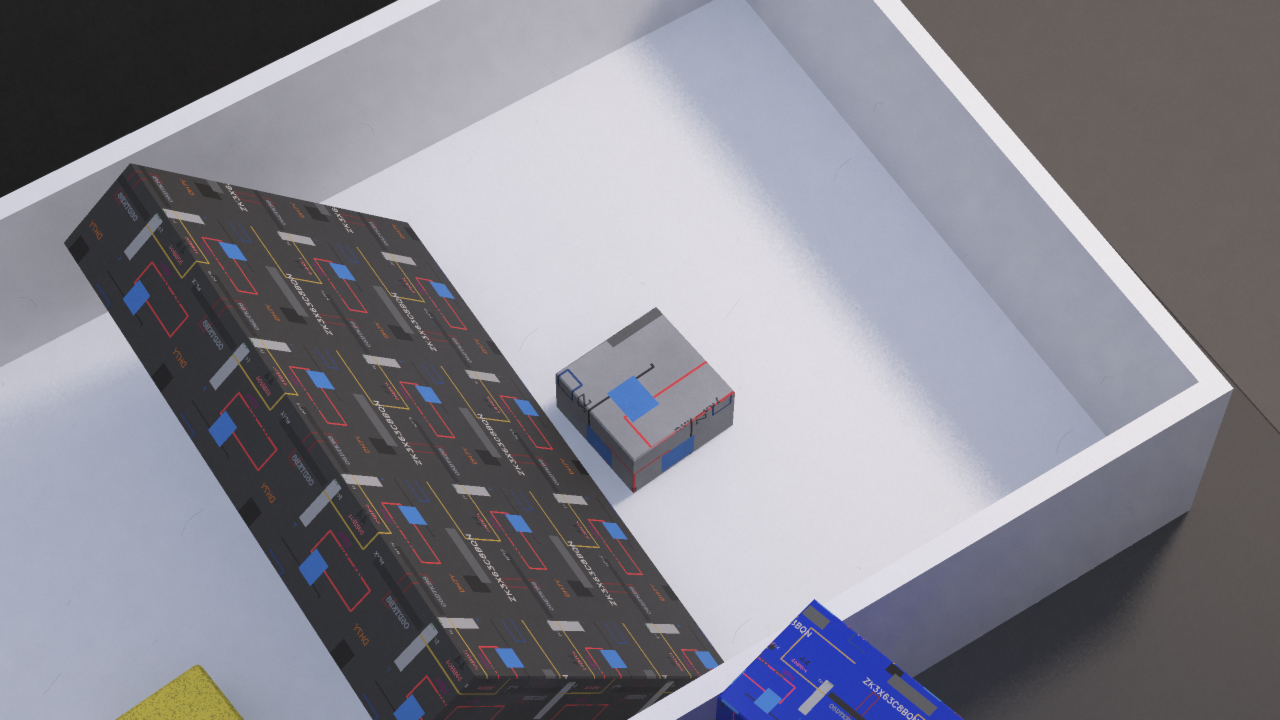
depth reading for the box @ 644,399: 1.5 m.
